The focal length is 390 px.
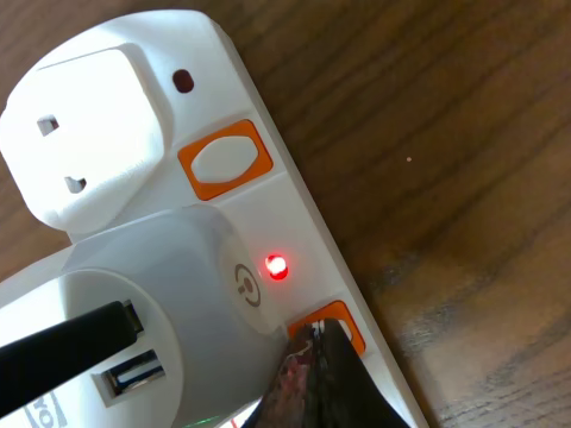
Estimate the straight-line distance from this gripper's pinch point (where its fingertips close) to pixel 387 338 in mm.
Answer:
35

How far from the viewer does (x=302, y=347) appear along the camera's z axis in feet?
0.258

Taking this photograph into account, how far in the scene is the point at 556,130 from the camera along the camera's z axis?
10.2cm

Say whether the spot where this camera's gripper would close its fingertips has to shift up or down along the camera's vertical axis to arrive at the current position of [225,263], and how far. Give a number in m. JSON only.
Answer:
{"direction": "up", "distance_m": 0.025}

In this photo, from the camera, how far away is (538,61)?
0.102 meters

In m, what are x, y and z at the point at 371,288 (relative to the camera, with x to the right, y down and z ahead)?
(0.026, 0.023, 0.117)

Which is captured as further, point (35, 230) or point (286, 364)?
point (35, 230)

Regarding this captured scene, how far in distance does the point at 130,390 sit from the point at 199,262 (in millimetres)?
27

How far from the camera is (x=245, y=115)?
0.345ft

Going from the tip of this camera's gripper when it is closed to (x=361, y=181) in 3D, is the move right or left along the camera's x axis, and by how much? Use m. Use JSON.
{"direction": "right", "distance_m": 0.019}

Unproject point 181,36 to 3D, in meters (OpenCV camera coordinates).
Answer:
(-0.028, -0.048, 0.105)

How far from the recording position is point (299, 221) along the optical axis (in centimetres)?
10.4

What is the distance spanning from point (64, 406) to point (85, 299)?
0.074 ft

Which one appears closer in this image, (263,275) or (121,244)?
(121,244)

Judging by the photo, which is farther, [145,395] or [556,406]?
[556,406]

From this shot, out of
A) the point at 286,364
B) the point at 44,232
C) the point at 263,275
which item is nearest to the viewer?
the point at 286,364

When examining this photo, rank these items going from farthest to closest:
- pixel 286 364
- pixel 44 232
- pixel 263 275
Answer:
pixel 44 232 > pixel 263 275 > pixel 286 364

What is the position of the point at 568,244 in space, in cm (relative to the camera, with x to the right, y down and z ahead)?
(7.9, 0.8, 10.3)

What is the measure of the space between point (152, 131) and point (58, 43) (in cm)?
7.1

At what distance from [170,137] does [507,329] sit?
109mm

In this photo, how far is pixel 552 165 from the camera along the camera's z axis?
0.338 feet

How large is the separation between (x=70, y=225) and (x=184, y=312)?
6.0 centimetres

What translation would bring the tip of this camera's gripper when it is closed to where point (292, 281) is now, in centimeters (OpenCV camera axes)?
(-0.2, -1.7, 0.7)

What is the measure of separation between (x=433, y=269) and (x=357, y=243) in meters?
0.024

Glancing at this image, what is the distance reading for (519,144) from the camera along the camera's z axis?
10.5cm

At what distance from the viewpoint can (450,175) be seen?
0.110 meters

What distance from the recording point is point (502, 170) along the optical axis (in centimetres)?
10.6
